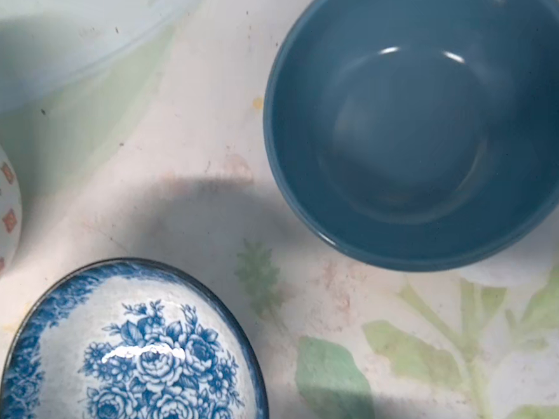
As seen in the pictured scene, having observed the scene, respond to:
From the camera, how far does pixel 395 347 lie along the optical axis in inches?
8.22

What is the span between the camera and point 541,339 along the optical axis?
0.202 meters

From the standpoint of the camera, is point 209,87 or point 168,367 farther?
point 209,87

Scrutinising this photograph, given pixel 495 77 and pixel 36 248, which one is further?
pixel 36 248

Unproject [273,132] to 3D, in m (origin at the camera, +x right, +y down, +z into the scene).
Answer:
(-0.004, -0.030, 0.181)

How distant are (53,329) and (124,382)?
0.136 ft

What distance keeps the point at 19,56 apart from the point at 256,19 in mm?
151

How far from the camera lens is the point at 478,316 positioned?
0.675 feet

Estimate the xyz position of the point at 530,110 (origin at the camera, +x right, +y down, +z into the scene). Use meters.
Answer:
(0.102, -0.038, 0.193)

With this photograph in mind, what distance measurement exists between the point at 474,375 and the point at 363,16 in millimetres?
158

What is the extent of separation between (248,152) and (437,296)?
113mm

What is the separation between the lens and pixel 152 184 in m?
0.232

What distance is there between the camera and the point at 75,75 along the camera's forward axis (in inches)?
9.66

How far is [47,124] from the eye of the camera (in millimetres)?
244

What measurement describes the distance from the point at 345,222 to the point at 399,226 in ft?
0.091

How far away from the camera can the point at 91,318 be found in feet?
0.617

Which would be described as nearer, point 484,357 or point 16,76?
point 484,357

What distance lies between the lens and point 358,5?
19.3cm

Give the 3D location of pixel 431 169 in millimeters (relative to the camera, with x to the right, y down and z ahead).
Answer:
(69, -17, 210)

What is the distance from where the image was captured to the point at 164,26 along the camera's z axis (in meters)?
0.241

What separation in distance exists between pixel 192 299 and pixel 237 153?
78 millimetres
